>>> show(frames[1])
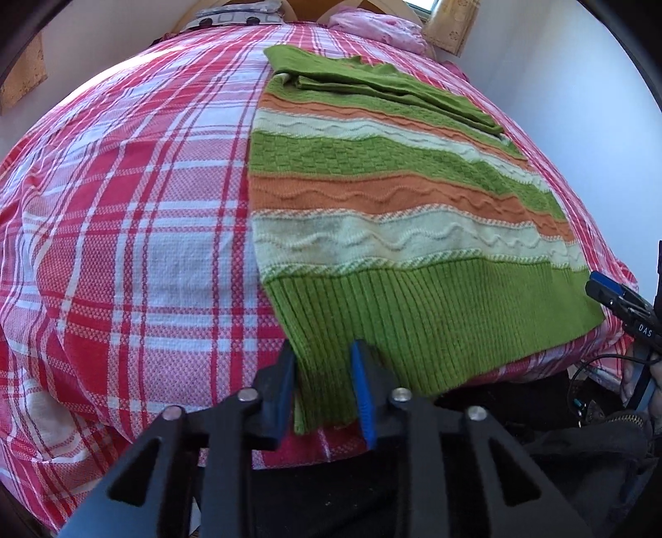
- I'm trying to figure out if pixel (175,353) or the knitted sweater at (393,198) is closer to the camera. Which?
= pixel (175,353)
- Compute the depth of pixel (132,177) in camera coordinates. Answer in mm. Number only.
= 133
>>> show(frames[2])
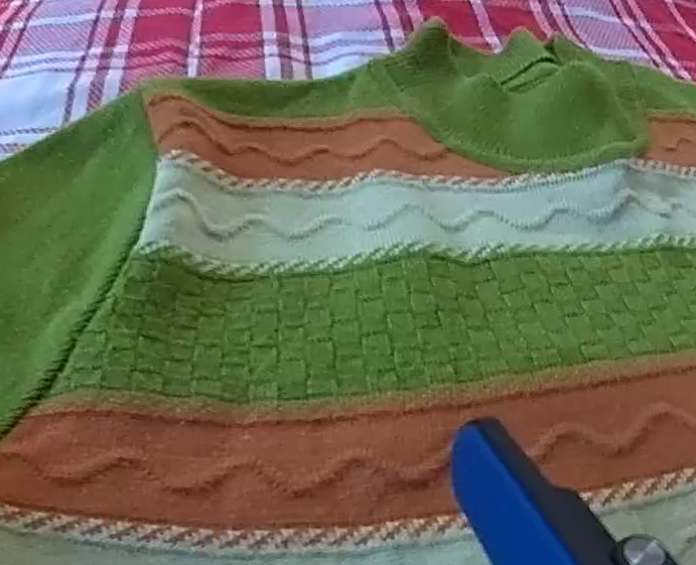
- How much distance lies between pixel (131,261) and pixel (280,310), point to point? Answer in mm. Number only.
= 48
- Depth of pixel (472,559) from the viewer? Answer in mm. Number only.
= 132
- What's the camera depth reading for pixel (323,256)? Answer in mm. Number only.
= 197
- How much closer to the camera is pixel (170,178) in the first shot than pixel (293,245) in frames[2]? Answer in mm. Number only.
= 62
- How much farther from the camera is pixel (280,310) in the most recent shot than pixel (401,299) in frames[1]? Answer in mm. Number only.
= 54
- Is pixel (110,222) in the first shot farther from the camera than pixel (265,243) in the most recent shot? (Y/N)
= N.
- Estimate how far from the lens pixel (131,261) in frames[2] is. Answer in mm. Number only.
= 177
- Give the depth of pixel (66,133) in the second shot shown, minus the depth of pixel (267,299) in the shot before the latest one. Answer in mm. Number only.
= 93
